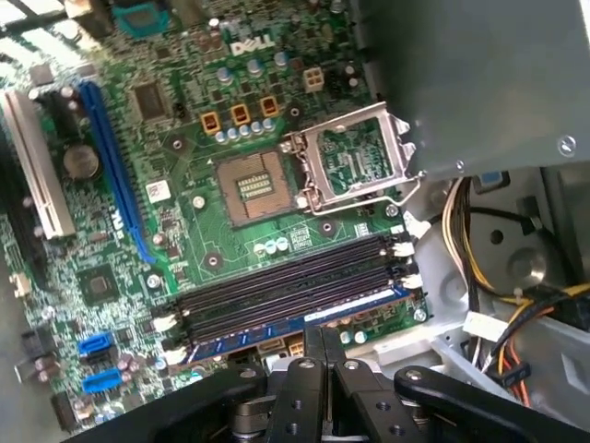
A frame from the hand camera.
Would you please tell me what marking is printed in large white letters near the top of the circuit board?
It is marked with the word DELL.
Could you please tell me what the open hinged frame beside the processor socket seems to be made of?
It seems to be made of metal.
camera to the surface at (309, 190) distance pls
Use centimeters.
~22.7 cm
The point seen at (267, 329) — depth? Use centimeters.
~21.7 cm
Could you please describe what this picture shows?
A black gripper reaches into an open computer case containing a green circuit board with slots, an open processor socket and bundled cables.
